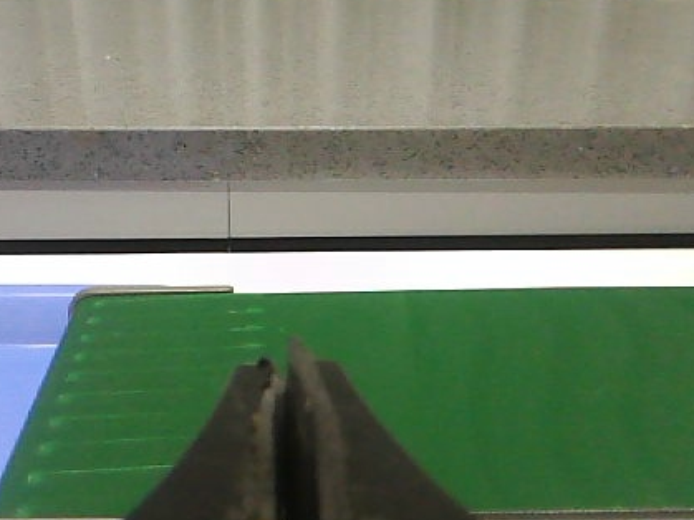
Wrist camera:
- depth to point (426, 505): 3 in
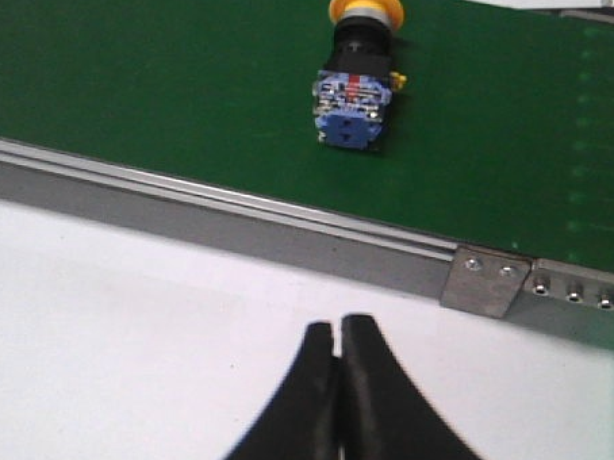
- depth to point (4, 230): 15 in
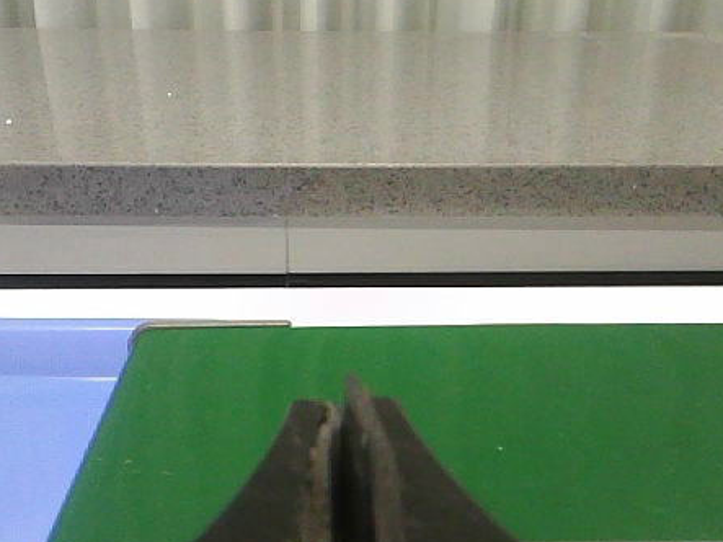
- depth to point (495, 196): 23 in
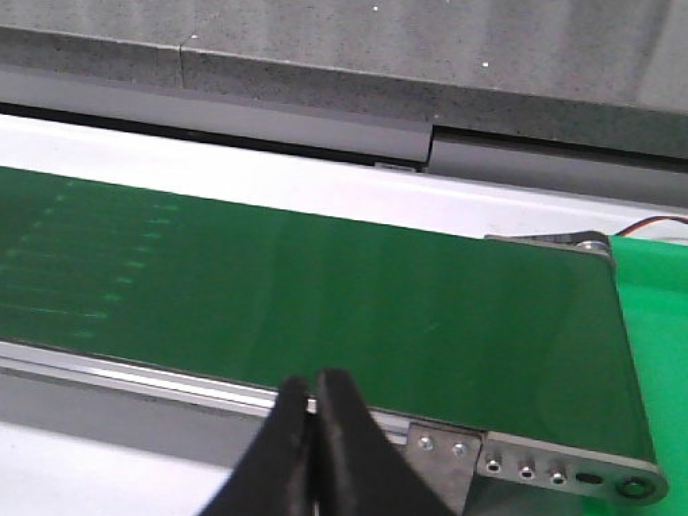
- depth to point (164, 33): 23 in
